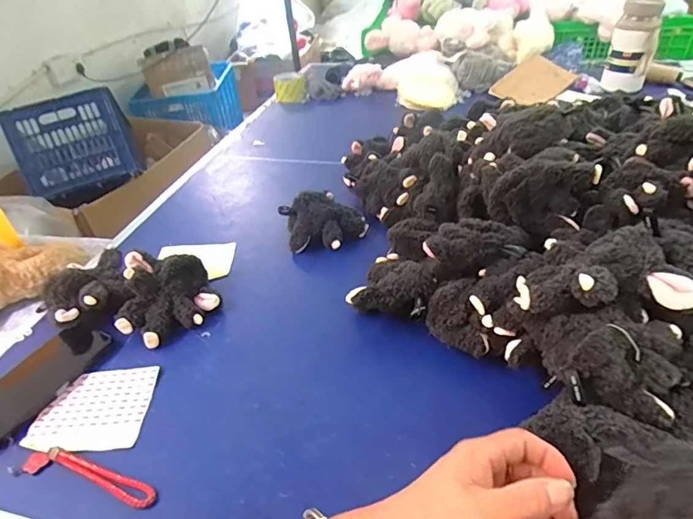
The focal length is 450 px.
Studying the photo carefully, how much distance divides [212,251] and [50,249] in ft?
0.806

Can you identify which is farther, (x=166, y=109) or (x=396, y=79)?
(x=166, y=109)

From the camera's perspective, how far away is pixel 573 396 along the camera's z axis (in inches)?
14.88

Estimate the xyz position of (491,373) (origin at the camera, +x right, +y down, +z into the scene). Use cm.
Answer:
(15.5, 12.1, 47.8)

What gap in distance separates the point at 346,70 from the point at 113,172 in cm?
80.0

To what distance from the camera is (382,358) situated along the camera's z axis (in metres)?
0.522

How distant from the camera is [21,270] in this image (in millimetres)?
643

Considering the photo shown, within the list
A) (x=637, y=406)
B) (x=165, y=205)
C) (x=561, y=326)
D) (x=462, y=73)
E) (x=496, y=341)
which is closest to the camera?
(x=637, y=406)

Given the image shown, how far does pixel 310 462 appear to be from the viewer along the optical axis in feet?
1.432

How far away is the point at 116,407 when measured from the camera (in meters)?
0.496

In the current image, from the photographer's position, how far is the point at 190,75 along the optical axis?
209.4 centimetres

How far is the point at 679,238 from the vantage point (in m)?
0.432

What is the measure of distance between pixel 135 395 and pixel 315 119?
2.905 ft

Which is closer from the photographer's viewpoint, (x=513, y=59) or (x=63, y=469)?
(x=63, y=469)

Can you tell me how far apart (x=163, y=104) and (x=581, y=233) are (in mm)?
1928

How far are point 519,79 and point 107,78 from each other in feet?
5.755

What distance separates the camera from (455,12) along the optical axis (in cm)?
131.4

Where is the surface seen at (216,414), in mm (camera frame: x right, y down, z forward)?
(-139, 166, 480)

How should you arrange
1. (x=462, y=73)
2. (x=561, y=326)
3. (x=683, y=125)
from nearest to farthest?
(x=561, y=326), (x=683, y=125), (x=462, y=73)

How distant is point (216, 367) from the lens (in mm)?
534

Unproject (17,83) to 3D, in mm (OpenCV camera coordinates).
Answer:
(-1101, -590, 1505)

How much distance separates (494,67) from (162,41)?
1675mm

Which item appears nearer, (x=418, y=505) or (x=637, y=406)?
(x=418, y=505)
